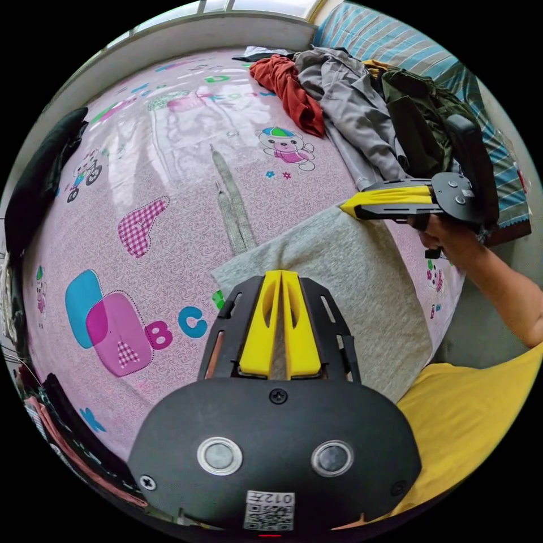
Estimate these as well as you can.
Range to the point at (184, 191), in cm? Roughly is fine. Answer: 24
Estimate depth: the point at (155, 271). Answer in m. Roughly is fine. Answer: 0.23
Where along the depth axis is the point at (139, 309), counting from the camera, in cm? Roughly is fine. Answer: 22
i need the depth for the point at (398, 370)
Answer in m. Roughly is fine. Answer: 0.27
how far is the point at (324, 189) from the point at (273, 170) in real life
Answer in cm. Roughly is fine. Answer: 12
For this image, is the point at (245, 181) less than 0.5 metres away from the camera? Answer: Yes
